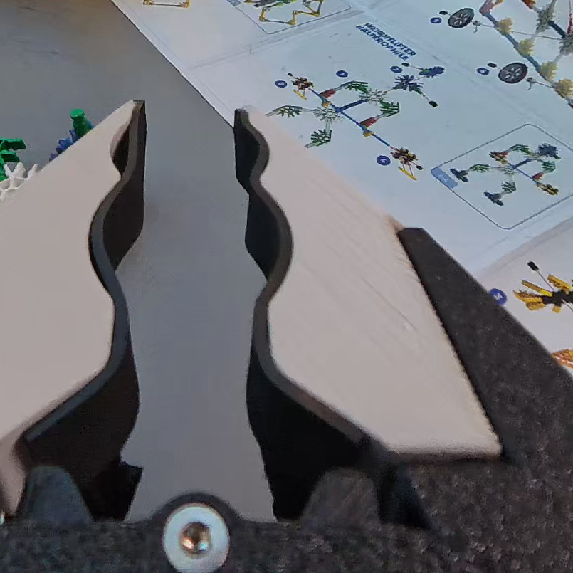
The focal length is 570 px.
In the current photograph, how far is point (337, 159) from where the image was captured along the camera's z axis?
286 millimetres

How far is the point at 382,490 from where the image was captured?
0.237ft

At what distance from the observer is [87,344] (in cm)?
7.5

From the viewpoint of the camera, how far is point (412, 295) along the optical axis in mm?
89

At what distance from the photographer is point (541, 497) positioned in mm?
70

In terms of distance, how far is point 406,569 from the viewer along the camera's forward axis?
5.8 cm

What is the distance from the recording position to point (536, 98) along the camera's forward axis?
0.328 meters
